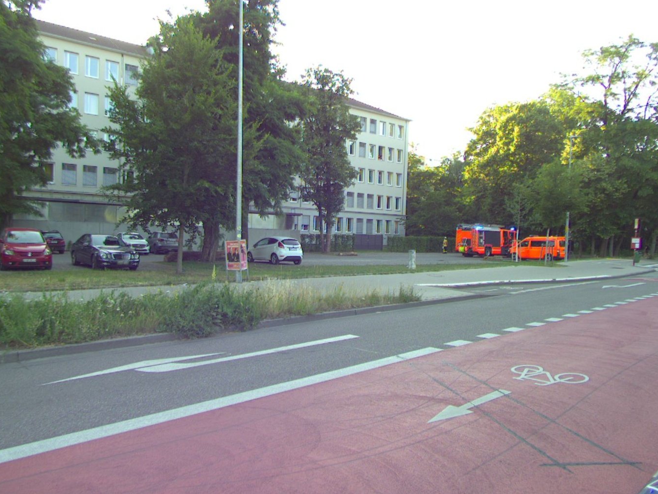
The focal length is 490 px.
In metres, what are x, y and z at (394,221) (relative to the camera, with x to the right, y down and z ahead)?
(8.78, -3.48, 68.49)

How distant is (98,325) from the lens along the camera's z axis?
276 inches

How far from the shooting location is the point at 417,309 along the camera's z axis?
37.9 ft

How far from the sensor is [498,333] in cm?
870

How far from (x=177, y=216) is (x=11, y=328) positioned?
9816 millimetres

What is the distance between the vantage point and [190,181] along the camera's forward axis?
1604cm

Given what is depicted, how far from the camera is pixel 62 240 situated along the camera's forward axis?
27.9m

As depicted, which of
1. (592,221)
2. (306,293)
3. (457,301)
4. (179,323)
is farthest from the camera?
(592,221)

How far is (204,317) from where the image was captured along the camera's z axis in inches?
319

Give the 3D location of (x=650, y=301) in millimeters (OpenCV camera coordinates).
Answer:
(8629, 1409, 14278)

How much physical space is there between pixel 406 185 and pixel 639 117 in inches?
1073

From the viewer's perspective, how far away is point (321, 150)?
139 feet

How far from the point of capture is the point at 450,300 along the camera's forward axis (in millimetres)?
13528

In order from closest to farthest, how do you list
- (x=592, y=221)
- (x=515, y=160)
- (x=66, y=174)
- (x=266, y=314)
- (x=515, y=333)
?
1. (x=515, y=333)
2. (x=266, y=314)
3. (x=66, y=174)
4. (x=592, y=221)
5. (x=515, y=160)

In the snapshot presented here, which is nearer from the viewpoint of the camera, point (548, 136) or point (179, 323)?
point (179, 323)

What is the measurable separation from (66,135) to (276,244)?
1768 cm

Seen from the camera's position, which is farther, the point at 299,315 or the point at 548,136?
the point at 548,136

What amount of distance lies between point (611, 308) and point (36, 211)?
31.1 meters

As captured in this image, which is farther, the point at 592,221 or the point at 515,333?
the point at 592,221

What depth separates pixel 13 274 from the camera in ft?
47.5

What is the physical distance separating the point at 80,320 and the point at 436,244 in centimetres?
5492

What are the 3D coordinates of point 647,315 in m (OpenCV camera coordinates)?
(6.80, 1.41, 11.36)

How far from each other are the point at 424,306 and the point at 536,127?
5299 cm
